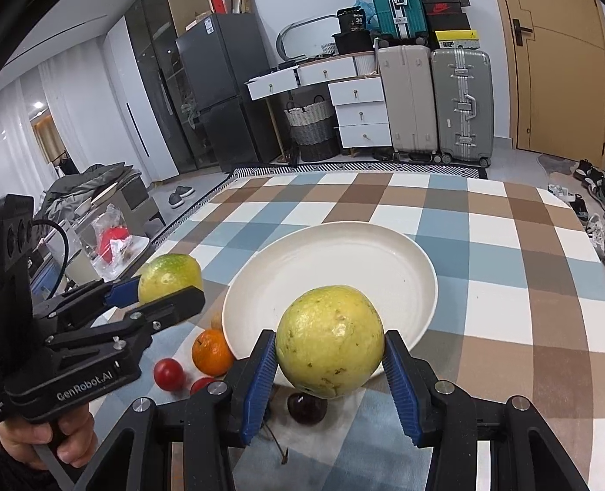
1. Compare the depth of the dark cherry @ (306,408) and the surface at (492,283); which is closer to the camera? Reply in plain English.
In the comparison between the dark cherry @ (306,408) and the surface at (492,283), the closer to the camera is the dark cherry @ (306,408).
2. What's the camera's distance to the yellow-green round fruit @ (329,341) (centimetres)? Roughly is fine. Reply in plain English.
The camera is separated from the yellow-green round fruit @ (329,341) by 10 cm.
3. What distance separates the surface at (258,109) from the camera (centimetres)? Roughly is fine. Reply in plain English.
The distance between the lens and the surface at (258,109) is 227 cm.
